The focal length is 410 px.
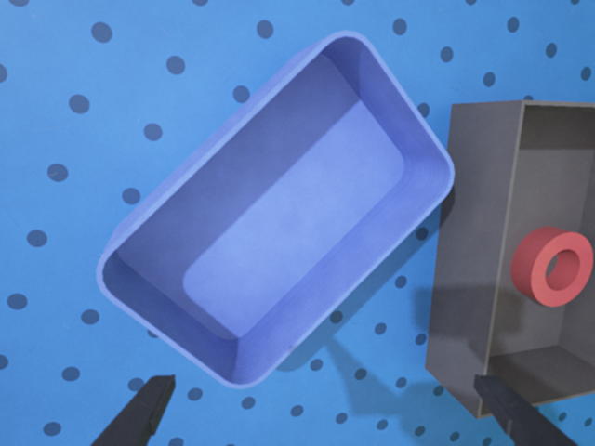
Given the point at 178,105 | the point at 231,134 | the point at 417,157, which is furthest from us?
the point at 417,157

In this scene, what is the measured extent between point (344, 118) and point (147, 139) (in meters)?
0.112

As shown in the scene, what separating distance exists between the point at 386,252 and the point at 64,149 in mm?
174

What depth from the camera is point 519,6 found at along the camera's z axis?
26.2 centimetres

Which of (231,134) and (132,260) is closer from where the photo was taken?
(231,134)

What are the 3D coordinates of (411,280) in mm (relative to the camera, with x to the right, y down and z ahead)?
(80, 40, 288)

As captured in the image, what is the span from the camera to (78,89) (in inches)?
8.01

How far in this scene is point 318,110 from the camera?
0.779 ft

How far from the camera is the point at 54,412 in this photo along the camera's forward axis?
0.238m

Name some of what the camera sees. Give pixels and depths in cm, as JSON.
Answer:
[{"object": "bin", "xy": [475, 245], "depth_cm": 25.0}, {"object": "tray", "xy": [279, 213], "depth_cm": 24.6}]

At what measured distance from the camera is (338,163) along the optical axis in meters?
0.249

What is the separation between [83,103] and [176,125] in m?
0.045

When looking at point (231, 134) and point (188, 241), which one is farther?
point (188, 241)

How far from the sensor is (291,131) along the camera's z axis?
0.774ft

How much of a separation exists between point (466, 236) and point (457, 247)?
0.011m

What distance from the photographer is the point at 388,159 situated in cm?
25.8

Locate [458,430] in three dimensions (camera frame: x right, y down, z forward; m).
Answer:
(0.133, 0.171, 0.337)

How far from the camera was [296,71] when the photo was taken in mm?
183
